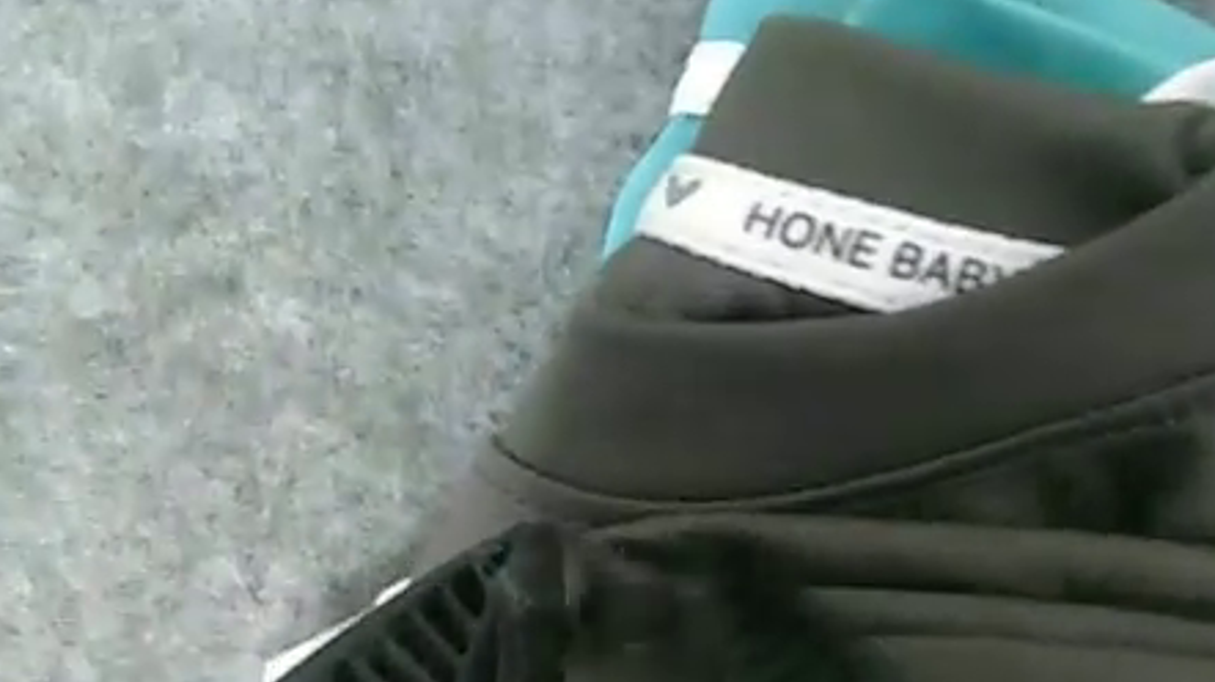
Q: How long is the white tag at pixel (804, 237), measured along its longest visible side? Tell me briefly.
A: I'd guess 3.2 centimeters.
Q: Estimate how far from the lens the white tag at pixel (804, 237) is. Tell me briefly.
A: Depth: 11.6 centimeters.
